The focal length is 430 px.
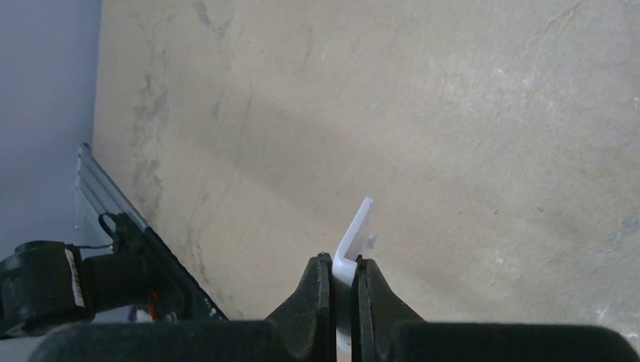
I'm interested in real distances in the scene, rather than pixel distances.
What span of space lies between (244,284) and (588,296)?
0.917 feet

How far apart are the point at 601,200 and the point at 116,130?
579 millimetres

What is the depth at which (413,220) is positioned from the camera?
246mm

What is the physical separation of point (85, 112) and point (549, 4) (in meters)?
0.678

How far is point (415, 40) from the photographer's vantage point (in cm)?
23.6

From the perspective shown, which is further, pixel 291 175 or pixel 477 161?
pixel 291 175

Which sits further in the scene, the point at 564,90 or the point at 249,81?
the point at 249,81

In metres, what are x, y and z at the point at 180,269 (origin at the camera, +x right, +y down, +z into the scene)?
(-0.149, 0.094, 0.471)

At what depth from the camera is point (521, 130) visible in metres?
0.196

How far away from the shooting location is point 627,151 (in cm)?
16.4

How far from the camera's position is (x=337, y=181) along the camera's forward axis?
29.0cm

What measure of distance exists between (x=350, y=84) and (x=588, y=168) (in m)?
0.150

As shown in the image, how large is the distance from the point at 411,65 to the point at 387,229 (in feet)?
0.323

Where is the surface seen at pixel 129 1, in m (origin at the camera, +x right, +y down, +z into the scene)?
(-0.231, -0.218, 0.532)

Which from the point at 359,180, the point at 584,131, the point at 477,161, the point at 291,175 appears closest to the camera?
the point at 584,131

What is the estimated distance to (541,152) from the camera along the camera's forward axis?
19.0 cm

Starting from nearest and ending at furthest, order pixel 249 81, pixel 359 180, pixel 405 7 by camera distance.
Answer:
pixel 405 7 < pixel 359 180 < pixel 249 81

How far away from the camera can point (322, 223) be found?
30.3 centimetres

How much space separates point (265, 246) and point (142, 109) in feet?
0.898

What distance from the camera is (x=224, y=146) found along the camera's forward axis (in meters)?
0.393

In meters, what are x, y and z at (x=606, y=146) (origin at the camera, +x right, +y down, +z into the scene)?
(0.121, -0.015, 0.170)

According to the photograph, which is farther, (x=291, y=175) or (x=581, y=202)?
(x=291, y=175)

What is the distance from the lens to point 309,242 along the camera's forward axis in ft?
1.034
